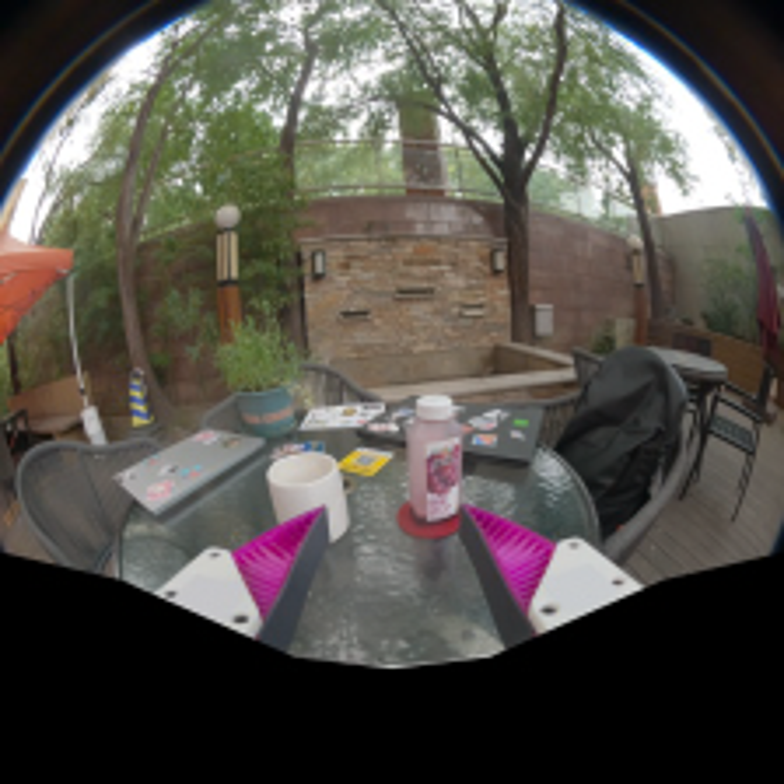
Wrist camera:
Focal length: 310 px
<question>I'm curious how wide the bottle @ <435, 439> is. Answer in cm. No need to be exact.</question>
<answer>6</answer>
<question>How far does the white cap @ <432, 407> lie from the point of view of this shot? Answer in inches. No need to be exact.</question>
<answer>14</answer>
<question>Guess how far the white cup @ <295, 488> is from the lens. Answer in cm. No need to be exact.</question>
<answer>31</answer>
